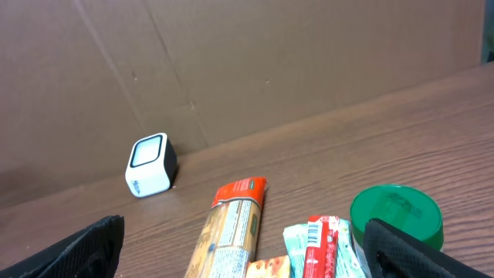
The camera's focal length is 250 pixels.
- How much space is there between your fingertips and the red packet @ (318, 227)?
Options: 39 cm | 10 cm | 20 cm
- 20 cm
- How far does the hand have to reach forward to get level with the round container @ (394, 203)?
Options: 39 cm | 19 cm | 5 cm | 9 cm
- 9 cm
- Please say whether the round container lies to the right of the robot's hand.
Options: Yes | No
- Yes
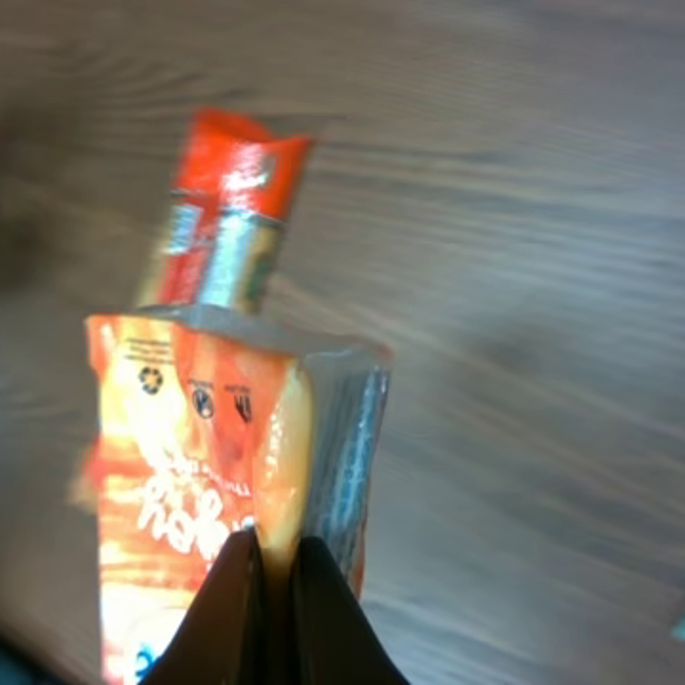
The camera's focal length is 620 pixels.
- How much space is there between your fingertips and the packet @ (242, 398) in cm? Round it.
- 3 cm
